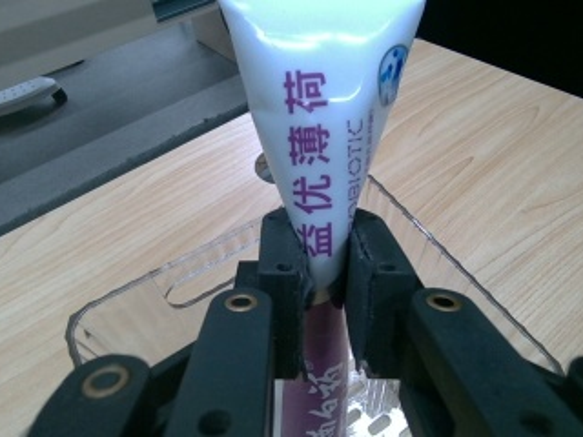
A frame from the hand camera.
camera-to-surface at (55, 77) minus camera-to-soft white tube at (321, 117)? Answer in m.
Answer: 1.656
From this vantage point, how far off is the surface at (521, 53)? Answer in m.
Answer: 1.144
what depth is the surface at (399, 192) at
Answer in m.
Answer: 0.296
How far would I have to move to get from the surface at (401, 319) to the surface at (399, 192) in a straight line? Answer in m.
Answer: 0.228
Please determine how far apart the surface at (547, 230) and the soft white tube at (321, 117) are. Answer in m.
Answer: 0.248
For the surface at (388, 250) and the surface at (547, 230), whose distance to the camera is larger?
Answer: surface at (547, 230)
